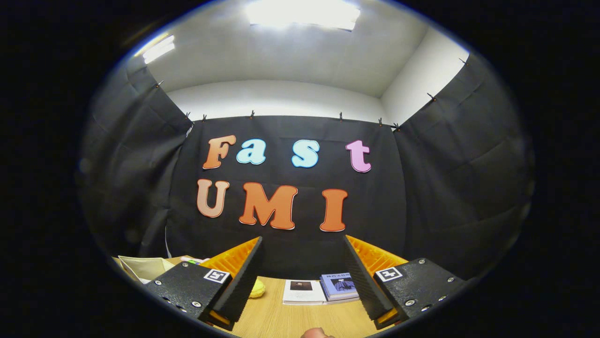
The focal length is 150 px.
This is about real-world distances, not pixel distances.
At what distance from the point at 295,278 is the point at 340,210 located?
58.7cm

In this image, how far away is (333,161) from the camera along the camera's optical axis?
1088 mm

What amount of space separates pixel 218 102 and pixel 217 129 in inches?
38.29

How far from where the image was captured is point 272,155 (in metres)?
1.108

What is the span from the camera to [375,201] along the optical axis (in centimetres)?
97.0

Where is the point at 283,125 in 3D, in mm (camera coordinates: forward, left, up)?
(1244, 182, 484)

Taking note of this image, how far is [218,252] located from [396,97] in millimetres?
3023

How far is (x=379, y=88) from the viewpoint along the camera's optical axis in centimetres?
206.1

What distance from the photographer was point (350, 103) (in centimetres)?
203.1

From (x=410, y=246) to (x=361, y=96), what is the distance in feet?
8.267

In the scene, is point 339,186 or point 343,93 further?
point 343,93

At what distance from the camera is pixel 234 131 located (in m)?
1.262

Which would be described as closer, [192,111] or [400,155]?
[400,155]

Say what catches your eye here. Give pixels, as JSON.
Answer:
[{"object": "wooden table", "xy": [286, 319]}, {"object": "white open-topped box", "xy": [143, 269]}]

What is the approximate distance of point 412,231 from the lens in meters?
0.825

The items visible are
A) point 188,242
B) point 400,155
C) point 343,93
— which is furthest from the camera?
point 343,93

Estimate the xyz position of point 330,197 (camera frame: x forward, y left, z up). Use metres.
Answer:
(0.969, -0.164, -0.167)

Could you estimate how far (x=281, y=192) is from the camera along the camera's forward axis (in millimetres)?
979
